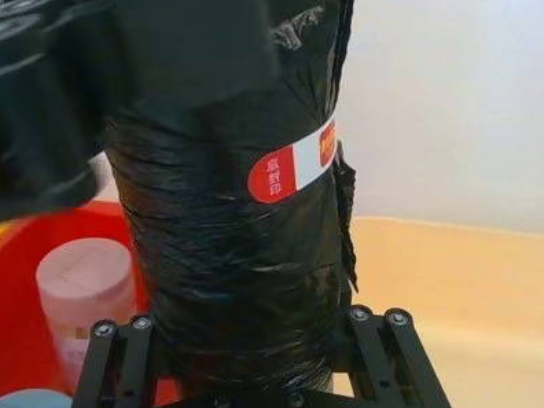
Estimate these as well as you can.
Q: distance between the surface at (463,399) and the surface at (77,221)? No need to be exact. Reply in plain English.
The surface at (463,399) and the surface at (77,221) sit about 26 cm from each other.
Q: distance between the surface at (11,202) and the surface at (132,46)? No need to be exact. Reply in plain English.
The surface at (11,202) and the surface at (132,46) sit about 3 cm from each other.
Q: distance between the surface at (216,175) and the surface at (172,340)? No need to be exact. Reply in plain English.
The surface at (216,175) and the surface at (172,340) sit about 6 cm from each other.
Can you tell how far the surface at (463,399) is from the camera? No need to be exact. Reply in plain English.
The camera is separated from the surface at (463,399) by 33 cm.
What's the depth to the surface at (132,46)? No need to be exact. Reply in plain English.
The camera sees the surface at (132,46) at a depth of 7 cm.
